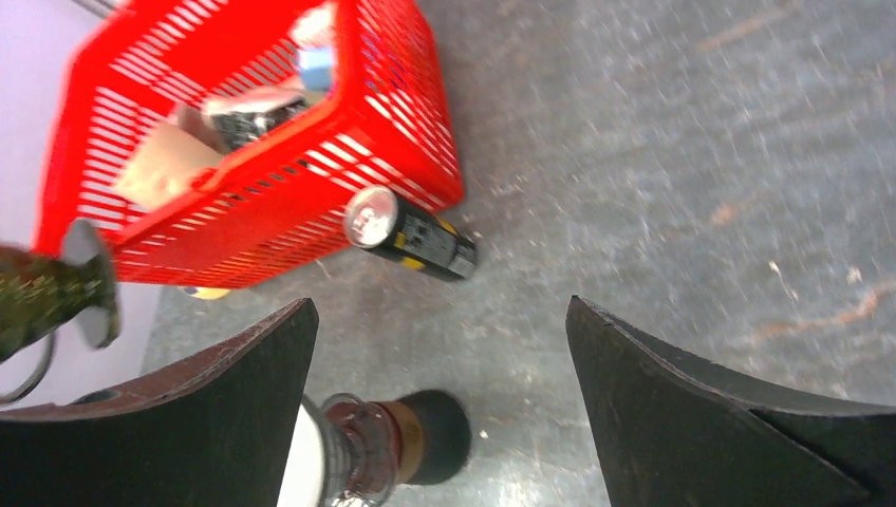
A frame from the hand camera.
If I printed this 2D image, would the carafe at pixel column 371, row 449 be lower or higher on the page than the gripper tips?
lower
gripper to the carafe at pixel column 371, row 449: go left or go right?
left
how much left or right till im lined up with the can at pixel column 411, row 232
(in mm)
left 26 mm
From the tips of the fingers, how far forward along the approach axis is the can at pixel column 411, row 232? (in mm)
178 mm
